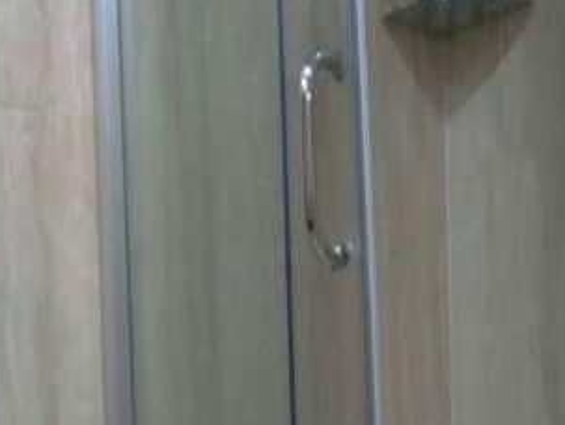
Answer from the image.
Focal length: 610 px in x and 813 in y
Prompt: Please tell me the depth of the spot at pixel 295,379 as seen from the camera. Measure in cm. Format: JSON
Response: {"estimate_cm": 60.4}

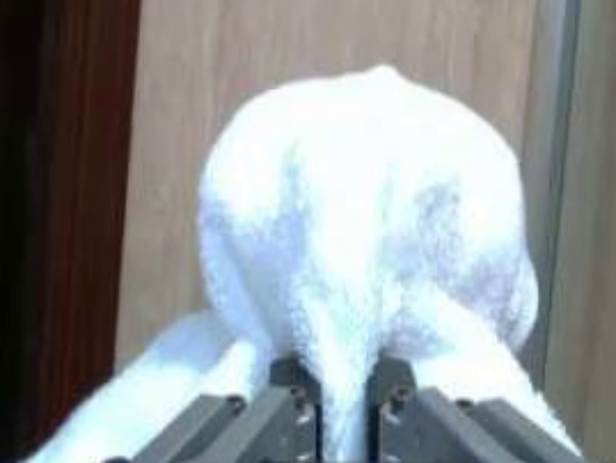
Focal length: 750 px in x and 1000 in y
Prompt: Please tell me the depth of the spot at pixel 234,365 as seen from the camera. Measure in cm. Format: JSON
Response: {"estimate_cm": 23.3}

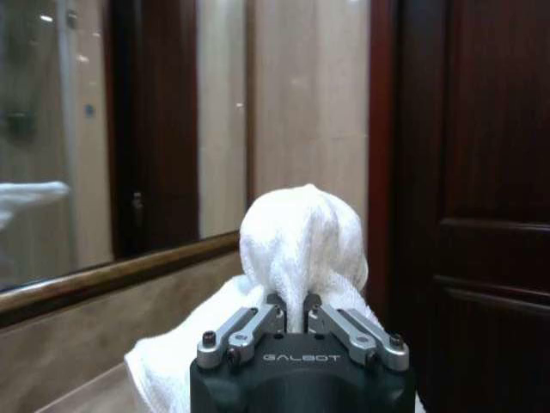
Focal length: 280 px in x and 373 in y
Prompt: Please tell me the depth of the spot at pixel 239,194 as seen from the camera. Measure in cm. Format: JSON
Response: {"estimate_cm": 112.1}

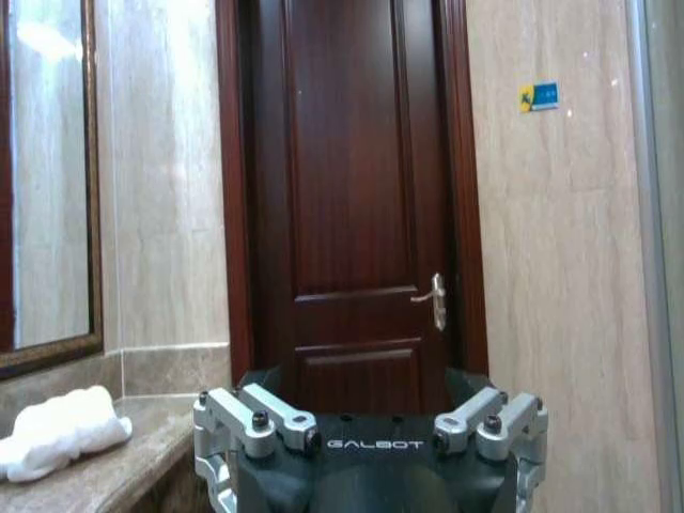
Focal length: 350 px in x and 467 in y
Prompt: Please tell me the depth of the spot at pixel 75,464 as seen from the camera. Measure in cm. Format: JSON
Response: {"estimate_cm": 72.6}

